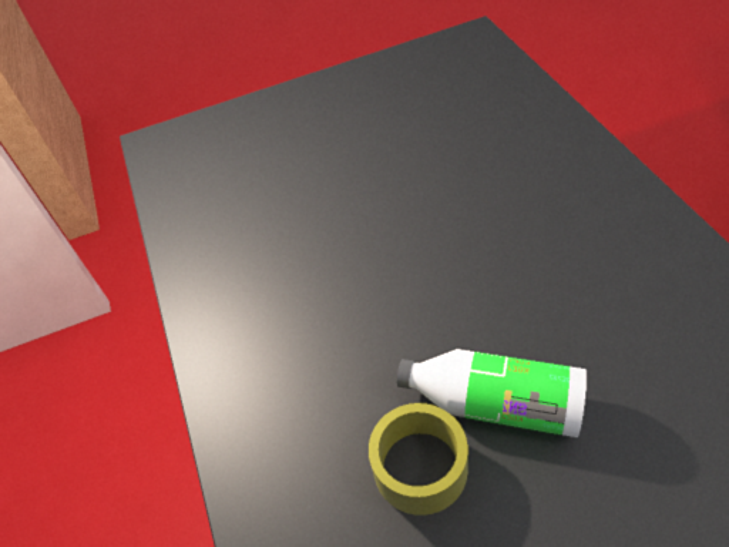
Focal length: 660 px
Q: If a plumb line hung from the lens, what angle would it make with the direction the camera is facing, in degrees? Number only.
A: 40
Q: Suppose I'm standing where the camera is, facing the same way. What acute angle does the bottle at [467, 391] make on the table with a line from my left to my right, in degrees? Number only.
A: 15
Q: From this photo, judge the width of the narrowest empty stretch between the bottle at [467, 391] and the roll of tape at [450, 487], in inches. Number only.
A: 0.3
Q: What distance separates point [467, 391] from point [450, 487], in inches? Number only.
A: 3.7
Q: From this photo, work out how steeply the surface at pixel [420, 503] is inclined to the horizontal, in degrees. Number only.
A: 89
